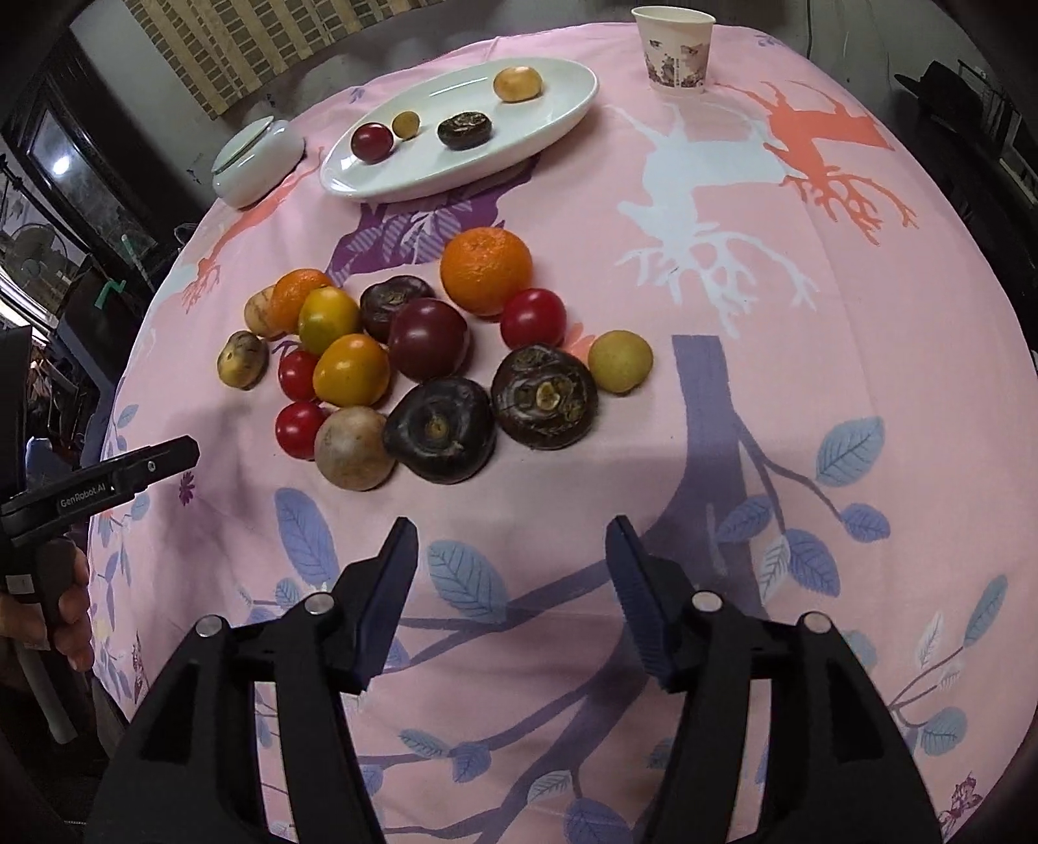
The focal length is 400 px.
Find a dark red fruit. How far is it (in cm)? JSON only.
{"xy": [430, 335], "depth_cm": 17.1}
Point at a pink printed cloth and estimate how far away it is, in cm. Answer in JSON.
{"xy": [827, 437], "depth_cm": 13.4}
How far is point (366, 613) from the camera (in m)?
0.074
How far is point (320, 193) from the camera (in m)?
0.317
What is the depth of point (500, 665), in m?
0.141
